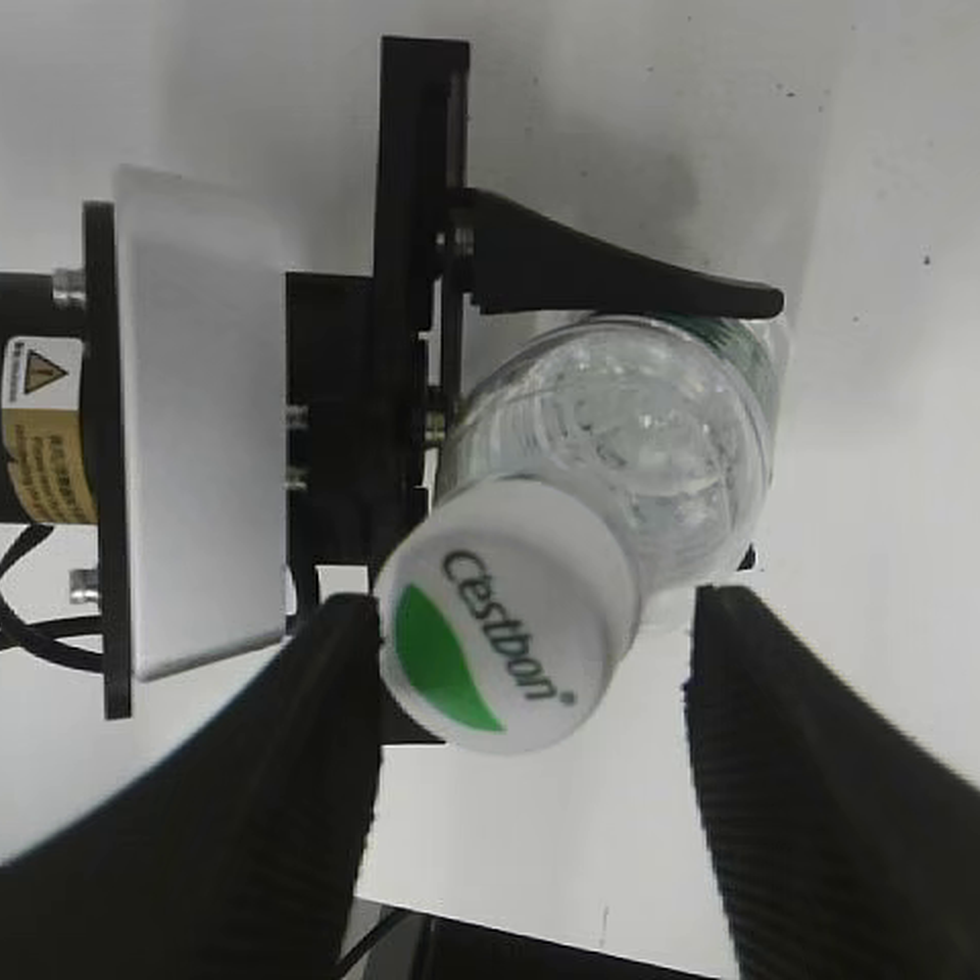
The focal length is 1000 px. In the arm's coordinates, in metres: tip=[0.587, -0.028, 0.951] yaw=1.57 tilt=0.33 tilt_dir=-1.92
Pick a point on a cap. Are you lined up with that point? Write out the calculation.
Cap: at (505, 635)
Going straight down, the gripper lands at: (537, 661)
Gap right in the picture ≈ -0.002 m
Gap up in the picture ≈ 0.006 m
Picture right, in the arm's axes = (cos(yaw), sin(yaw)) = (cos(1.57), sin(1.57)) = (0.001, 1.000)
Picture up, in the arm's axes = (-sin(yaw), cos(yaw)) = (-1.000, 0.001)
Move = gap right × picture right + gap up × picture up = -0.002 × (0.001, 1.000) + 0.006 × (-1.000, 0.001) = (-0.006, -0.002) m
Goal = tip + move = (0.587, -0.028) + (-0.006, -0.002) = (0.581, -0.030) m
Distance to move = √((-0.006)² + (-0.002)²) = 0.006 m
Lined up (within 0.02 m)? 0.006 < 0.02, so yes
